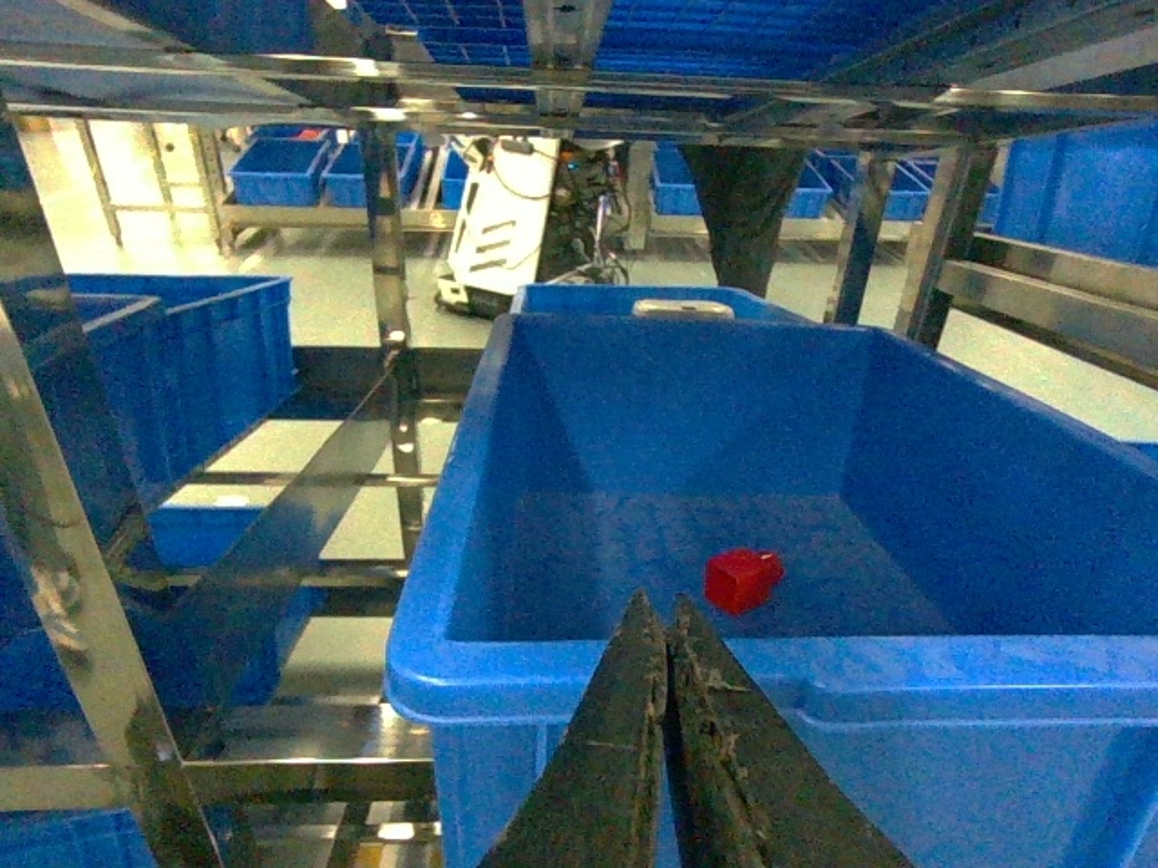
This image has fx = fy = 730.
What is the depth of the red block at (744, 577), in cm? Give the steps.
Actual size ≈ 4.6 cm
Edge pixels: (742, 613), (747, 549)
Size in pixels = √((747 − 742)² + (613 − 549)²) = 64 px
Depth = focal length × actual size ÷ size in pixels = 730 × 4.6 ÷ 64 = 52.5 cm
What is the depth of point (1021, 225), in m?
1.03
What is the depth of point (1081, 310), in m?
0.75
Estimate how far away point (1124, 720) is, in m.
0.20
